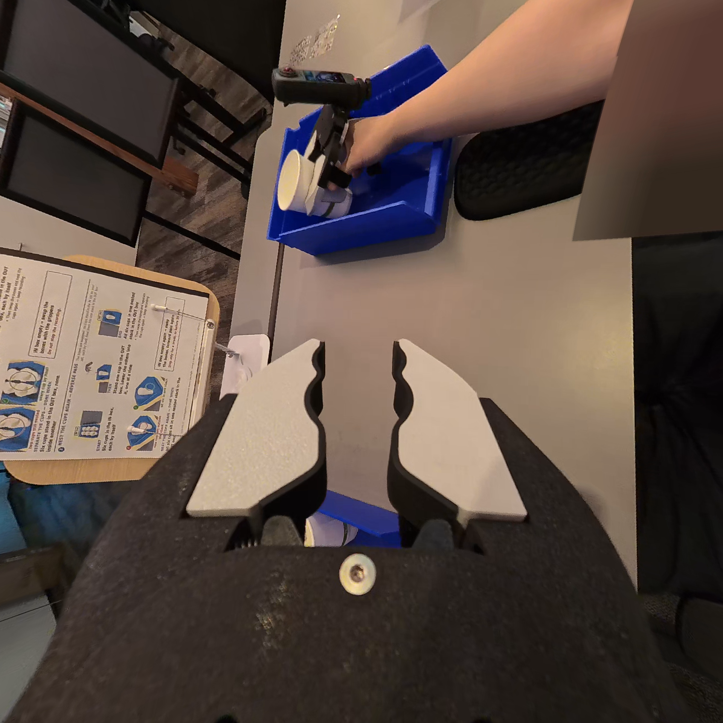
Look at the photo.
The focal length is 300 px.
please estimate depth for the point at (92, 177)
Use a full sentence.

Along the camera's viewing axis, the point at (92, 177) is 897 mm out.

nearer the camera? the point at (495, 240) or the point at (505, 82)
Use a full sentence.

Measured from the camera, the closer of the point at (495, 240) and the point at (505, 82) is the point at (505, 82).

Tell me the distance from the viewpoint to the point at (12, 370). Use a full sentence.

Relative to the camera, the point at (12, 370) sits at a depth of 421 mm.

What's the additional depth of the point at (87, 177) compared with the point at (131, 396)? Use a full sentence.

The range offset of the point at (87, 177) beyond the point at (131, 396) is 403 mm.

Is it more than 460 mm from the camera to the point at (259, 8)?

Yes

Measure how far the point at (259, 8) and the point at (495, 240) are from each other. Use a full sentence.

The actual distance between the point at (259, 8) and the point at (495, 240) is close to 1287 mm.

